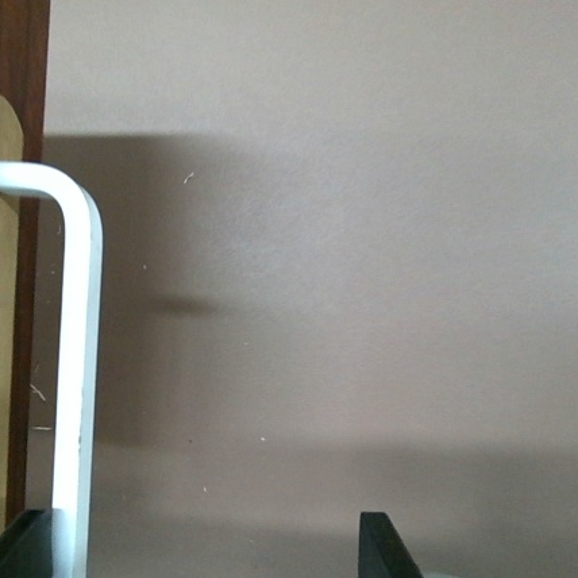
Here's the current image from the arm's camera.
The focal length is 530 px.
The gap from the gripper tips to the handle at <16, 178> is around 5 in.
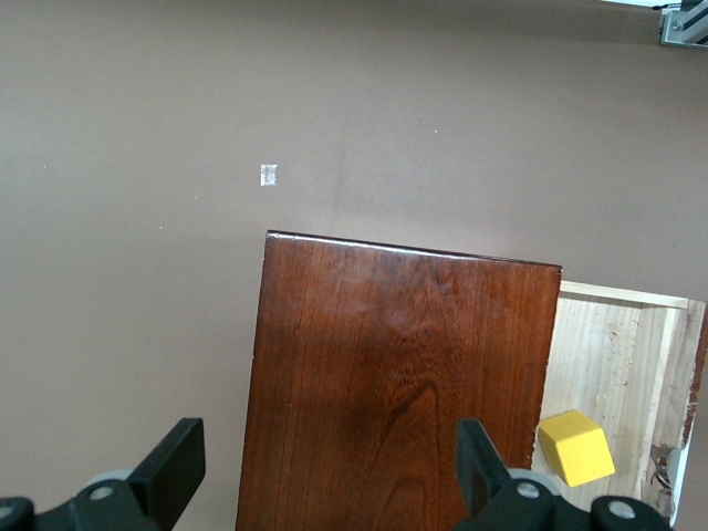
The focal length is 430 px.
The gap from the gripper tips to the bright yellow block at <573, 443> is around 14 in.
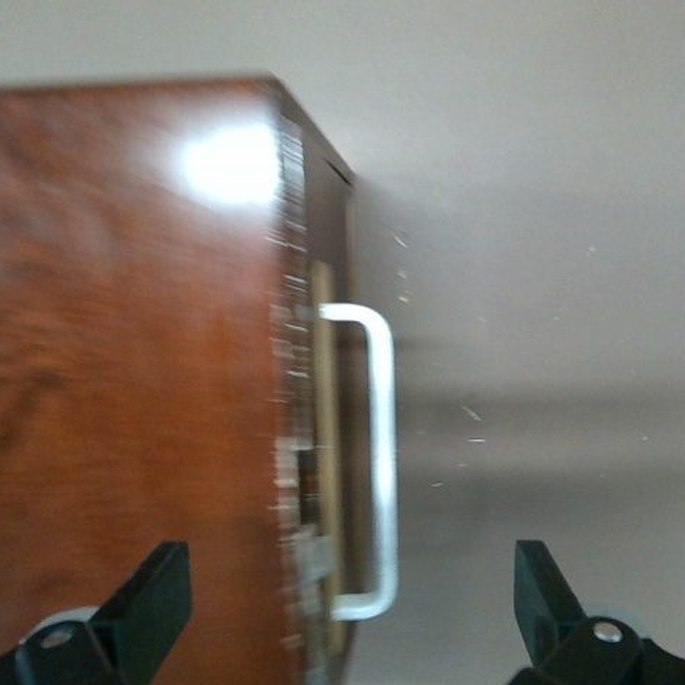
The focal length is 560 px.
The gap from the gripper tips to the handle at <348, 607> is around 7 in.
